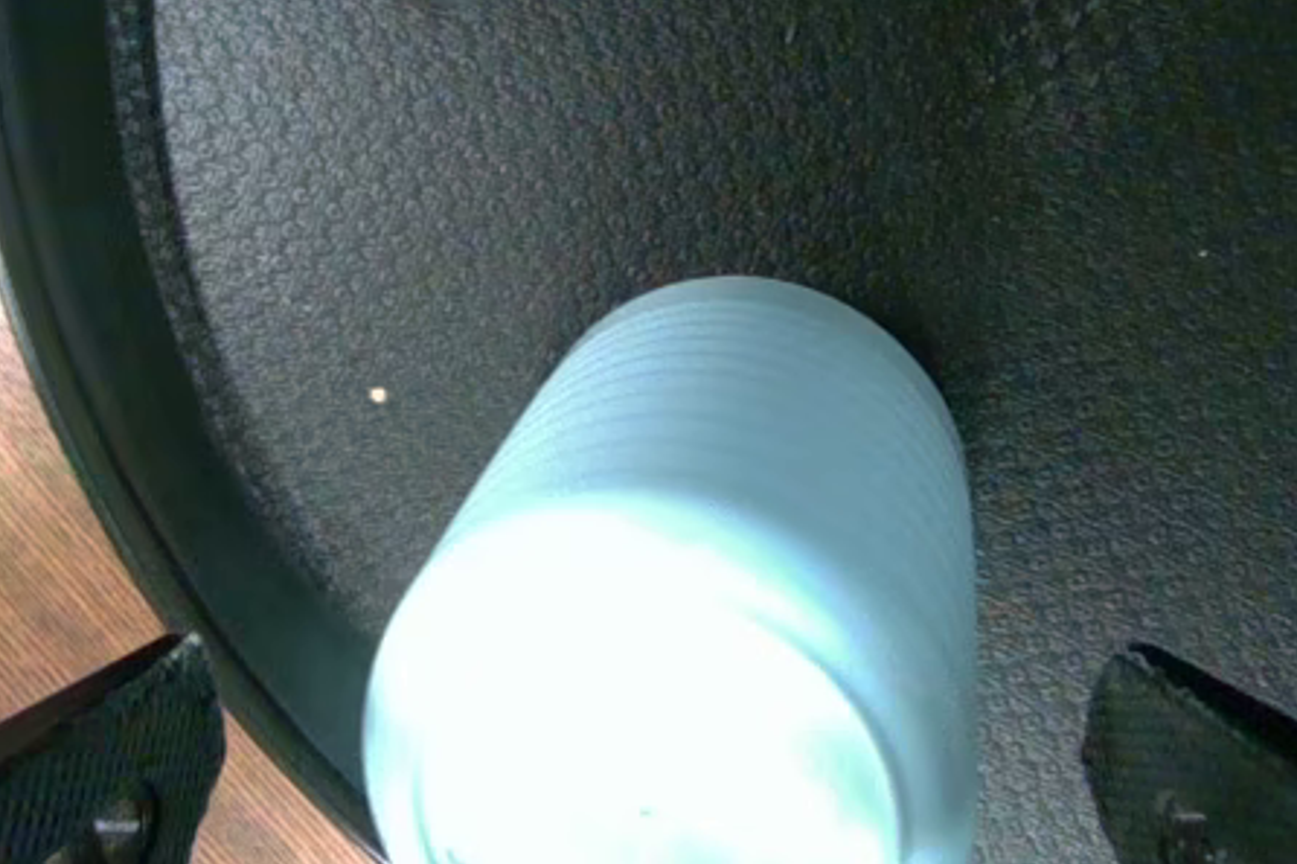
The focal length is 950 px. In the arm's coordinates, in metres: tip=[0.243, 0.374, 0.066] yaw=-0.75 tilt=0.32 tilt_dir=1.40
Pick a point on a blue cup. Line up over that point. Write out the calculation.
Blue cup: at (693, 609)
Going straight down, the gripper lands at: (652, 689)
Offset right in the image: about 0.006 m
Offset up in the image: about 0.015 m
Image right, in the arm's axes = (cos(yaw), sin(yaw)) = (cos(-0.75), sin(-0.75)) = (0.732, -0.682)
Image up, in the arm's axes = (-sin(yaw), cos(yaw)) = (0.682, 0.732)
Move = offset right * image right + offset up * image up = 0.006 * (0.732, -0.682) + 0.015 * (0.682, 0.732) = (0.015, 0.007) m
New position = tip + move = (0.243, 0.374) + (0.015, 0.007) = (0.258, 0.381) m
Distance to move = sqrt(0.015^2 + 0.007^2) = 0.017 m
Lined up before the move (within 0.02 m)? 0.017 < 0.02, so yes
